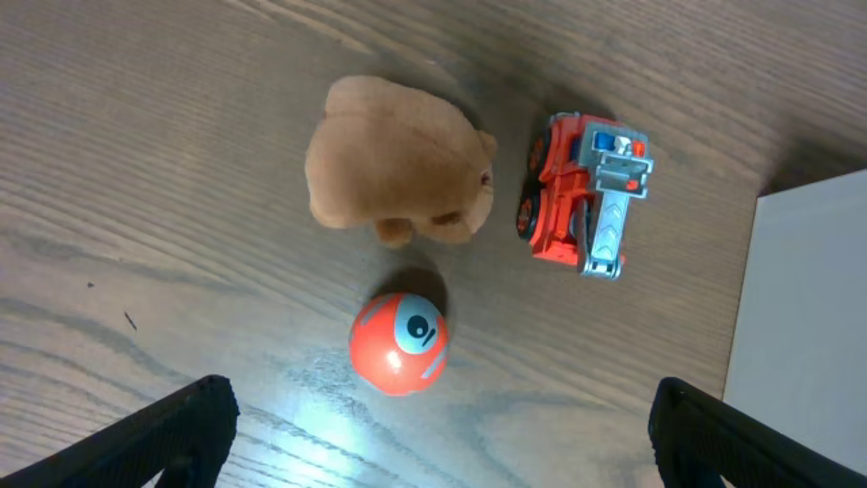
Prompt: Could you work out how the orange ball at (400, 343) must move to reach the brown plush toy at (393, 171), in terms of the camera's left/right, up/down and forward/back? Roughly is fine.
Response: 2 mm to the left, 88 mm up, 19 mm back.

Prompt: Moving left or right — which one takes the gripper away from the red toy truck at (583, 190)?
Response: Left.

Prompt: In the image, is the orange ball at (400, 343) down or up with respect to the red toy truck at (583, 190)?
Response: Down.

